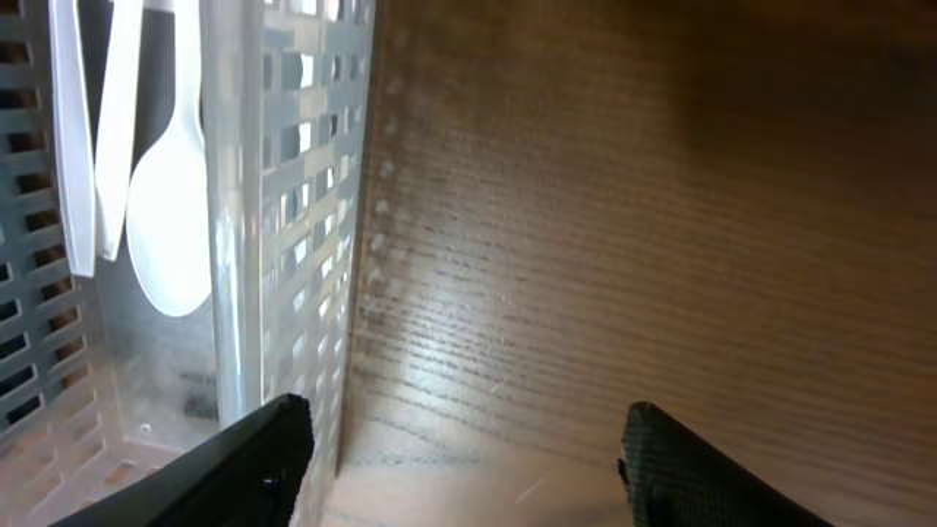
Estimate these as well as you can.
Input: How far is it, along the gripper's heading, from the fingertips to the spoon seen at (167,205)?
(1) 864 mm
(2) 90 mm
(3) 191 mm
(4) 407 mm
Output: (2)
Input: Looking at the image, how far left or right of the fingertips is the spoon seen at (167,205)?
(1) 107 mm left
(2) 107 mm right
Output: (1)
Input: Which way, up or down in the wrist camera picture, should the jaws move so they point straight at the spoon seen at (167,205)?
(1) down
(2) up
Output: (2)
